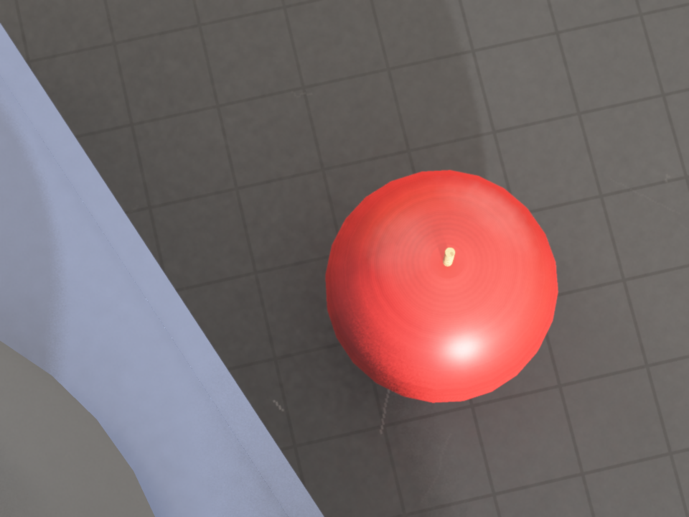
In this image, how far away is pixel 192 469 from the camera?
40.7 cm

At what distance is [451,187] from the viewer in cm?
52.6

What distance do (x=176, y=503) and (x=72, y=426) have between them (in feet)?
0.101

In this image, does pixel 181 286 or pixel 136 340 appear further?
pixel 181 286

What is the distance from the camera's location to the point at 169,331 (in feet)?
1.354

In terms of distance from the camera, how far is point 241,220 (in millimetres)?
576

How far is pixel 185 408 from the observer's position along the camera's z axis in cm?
41.0

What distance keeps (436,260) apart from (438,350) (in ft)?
0.077

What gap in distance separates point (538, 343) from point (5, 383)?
7.27 inches

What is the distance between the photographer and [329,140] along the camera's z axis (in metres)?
0.582

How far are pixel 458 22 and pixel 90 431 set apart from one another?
243 mm

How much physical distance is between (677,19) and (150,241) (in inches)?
6.69

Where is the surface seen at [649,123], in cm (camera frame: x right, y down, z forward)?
(9.0, -4.0, 58.4)

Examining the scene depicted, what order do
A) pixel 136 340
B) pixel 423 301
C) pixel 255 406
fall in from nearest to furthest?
1. pixel 136 340
2. pixel 423 301
3. pixel 255 406

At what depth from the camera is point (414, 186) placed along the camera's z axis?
52.8 centimetres

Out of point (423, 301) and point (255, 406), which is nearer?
point (423, 301)

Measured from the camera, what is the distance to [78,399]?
1.344ft

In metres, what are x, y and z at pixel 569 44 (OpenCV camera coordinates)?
(0.067, -0.063, 0.590)

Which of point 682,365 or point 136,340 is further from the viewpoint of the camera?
point 682,365

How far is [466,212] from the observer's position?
52.0 cm

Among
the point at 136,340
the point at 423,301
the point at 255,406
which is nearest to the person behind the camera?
the point at 136,340

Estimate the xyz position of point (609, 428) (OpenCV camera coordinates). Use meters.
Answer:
(0.075, 0.048, 0.563)

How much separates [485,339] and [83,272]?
0.137 meters
